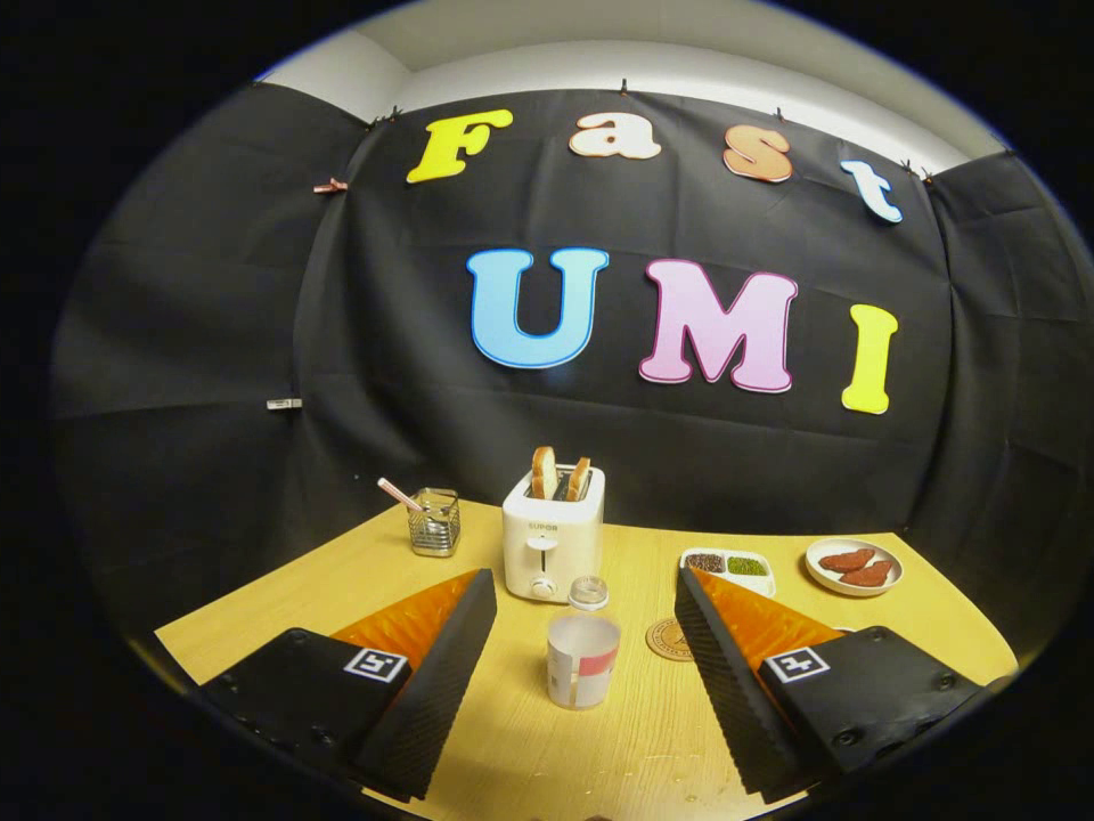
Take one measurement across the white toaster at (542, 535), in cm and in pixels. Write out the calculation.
Physical size ≈ 12.0 cm
Opposite edges: (503, 535), (601, 535)
Size in the image = 601 - 503 = 98 px
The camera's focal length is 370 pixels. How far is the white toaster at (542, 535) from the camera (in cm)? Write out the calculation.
Distance from the camera = focal length × physical size / size in the image = 370 × 12.0 / 98 = 45.3 cm
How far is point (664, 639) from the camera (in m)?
0.37
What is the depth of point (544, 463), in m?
0.52
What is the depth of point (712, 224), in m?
0.72
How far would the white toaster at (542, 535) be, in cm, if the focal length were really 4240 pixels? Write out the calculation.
Distance from the camera = focal length × physical size / size in the image = 4240 × 12.0 / 98 = 519.2 cm
